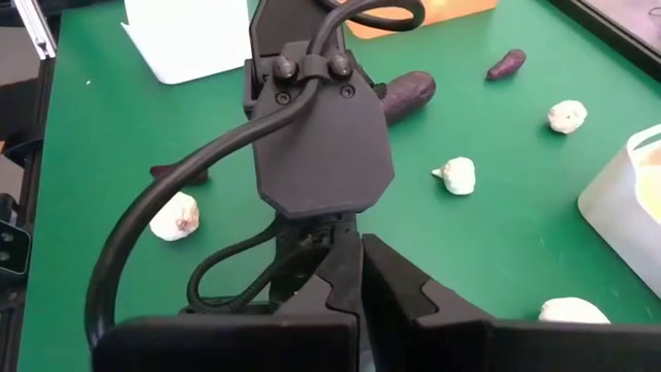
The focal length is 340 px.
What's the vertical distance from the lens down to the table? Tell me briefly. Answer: It's 281 millimeters up.
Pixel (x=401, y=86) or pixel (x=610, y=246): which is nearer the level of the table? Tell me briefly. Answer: It's pixel (x=610, y=246).
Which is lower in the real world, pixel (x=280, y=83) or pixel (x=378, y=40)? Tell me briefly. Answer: Pixel (x=378, y=40) is lower.
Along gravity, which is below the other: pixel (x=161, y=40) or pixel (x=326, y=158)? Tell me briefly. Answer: It's pixel (x=161, y=40).
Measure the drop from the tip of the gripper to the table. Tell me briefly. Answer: I'd estimate 179 millimeters.
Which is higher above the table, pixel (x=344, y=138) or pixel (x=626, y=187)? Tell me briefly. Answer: Pixel (x=344, y=138) is higher.
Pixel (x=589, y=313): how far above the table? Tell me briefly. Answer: It's 32 millimeters up.
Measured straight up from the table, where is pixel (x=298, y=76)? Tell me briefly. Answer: It's 188 millimeters up.
